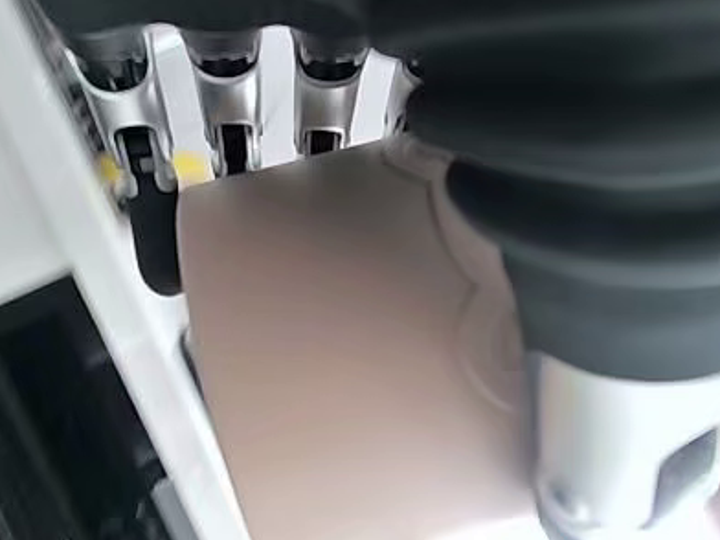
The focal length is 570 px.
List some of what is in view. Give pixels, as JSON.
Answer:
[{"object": "mug", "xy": [326, 381]}]

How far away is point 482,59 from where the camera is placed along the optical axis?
64 mm

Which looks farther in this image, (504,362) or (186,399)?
(186,399)

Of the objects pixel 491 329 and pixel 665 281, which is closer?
pixel 665 281

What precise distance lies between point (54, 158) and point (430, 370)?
50.9 centimetres

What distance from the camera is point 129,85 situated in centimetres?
11.1

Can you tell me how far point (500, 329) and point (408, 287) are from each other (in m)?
0.017

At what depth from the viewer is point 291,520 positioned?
105 mm

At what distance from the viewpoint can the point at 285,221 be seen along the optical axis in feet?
0.344

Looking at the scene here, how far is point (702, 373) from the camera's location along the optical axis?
0.076 m

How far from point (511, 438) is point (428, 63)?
69mm

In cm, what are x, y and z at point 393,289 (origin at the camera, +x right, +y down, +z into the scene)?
(0.6, 0.4, 10.4)

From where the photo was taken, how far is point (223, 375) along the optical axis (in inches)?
3.99

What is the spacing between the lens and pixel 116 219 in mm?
510

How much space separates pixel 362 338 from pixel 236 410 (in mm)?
26

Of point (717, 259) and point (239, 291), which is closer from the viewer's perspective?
point (717, 259)

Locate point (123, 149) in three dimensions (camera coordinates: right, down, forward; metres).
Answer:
(-0.051, -0.026, 0.120)

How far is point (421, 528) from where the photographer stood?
106 millimetres
